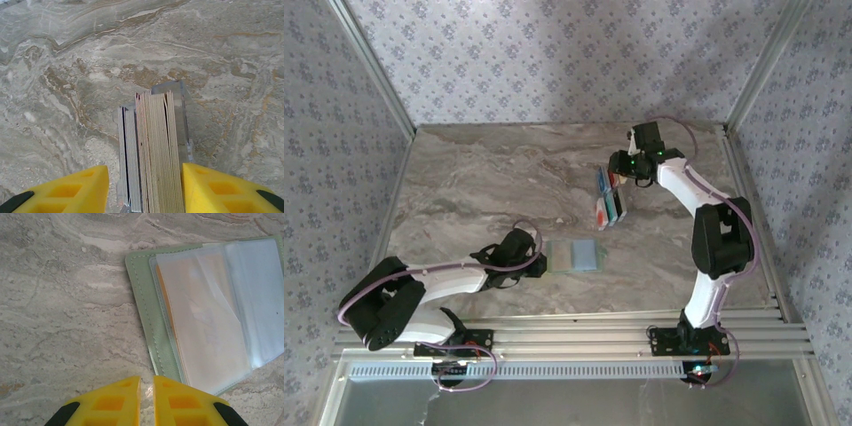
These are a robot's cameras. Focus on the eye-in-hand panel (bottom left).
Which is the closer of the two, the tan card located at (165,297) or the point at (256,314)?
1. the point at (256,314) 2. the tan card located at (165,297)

2

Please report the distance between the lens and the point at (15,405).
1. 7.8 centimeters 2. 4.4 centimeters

1

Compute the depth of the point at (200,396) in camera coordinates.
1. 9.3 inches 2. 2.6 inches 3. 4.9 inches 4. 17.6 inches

2

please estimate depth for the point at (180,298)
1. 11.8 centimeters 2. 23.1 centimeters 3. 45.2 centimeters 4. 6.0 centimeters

1

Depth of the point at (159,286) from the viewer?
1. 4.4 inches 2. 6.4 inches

1

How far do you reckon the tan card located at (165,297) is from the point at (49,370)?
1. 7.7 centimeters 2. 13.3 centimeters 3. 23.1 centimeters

1

